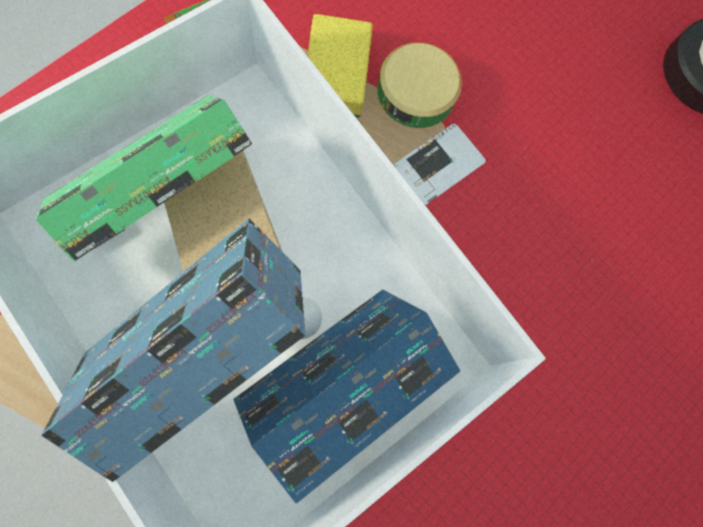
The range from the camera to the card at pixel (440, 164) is 597 mm.
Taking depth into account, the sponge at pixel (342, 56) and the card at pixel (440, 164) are 149 mm apart.
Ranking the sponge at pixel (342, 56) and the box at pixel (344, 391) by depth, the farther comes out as the sponge.
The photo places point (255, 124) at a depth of 589 mm.
